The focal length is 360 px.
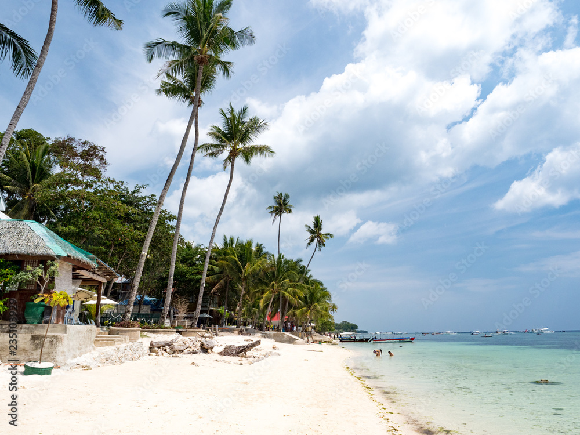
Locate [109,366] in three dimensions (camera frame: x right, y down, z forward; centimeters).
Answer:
(-519, 429, 1034)

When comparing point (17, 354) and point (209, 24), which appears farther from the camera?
point (209, 24)

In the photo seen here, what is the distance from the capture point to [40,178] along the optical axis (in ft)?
77.7

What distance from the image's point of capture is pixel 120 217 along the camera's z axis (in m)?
24.5

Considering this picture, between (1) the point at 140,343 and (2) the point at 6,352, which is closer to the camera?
(2) the point at 6,352

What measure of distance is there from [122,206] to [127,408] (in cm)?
1959

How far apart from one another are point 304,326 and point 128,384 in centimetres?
4964

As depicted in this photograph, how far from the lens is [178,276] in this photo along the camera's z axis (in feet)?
120

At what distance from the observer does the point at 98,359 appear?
10.3 meters

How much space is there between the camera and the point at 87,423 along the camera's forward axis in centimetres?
531

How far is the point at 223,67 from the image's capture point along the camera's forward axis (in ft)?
64.5

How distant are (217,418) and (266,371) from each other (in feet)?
24.9

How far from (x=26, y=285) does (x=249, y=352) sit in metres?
11.0

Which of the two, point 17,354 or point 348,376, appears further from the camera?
point 348,376

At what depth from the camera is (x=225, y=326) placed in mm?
36062

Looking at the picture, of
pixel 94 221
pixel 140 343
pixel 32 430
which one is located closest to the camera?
pixel 32 430

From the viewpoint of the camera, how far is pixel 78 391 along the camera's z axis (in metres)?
7.01

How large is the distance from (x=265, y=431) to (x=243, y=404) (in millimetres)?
1847

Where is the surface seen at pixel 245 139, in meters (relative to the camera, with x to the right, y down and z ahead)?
(-3.01, -5.23, 24.03)

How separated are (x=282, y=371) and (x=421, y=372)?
9611mm

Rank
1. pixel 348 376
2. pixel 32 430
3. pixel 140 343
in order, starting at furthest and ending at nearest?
pixel 348 376 > pixel 140 343 > pixel 32 430

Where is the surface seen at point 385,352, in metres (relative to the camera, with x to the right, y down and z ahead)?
(9.53, 13.44, 35.59)

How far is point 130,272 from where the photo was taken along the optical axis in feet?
91.5
